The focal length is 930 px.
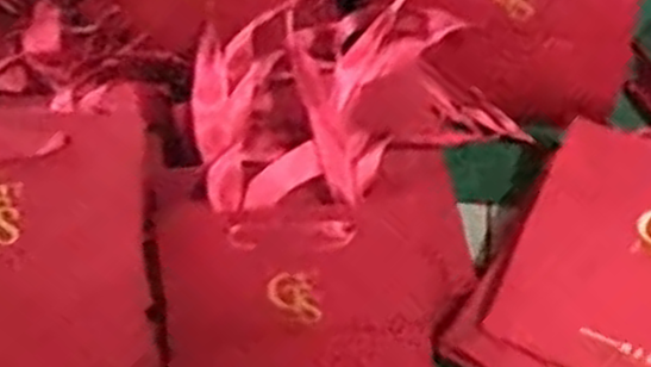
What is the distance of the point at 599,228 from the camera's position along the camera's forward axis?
508mm

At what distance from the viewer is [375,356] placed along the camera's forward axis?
50.5cm

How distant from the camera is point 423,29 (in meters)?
0.512

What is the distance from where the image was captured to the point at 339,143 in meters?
0.484

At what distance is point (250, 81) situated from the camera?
50.6 centimetres

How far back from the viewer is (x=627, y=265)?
49.9 centimetres

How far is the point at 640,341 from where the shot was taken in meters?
0.482

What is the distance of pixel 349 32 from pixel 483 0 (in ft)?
0.255

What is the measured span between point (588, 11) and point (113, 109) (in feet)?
0.891

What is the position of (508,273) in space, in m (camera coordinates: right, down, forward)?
(0.099, 0.049, 0.498)

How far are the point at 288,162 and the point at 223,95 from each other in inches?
2.35

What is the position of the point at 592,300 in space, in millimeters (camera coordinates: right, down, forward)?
(143, 63, 492)

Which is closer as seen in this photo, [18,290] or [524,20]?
[18,290]

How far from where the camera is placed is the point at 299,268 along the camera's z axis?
1.582 feet

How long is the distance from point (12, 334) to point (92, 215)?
7.1 centimetres

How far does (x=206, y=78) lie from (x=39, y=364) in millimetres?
175

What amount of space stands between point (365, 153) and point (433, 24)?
0.088 meters

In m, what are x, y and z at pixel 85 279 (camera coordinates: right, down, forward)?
(-0.123, 0.049, 0.478)

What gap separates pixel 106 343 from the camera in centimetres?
48.2

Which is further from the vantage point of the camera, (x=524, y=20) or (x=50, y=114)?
(x=524, y=20)
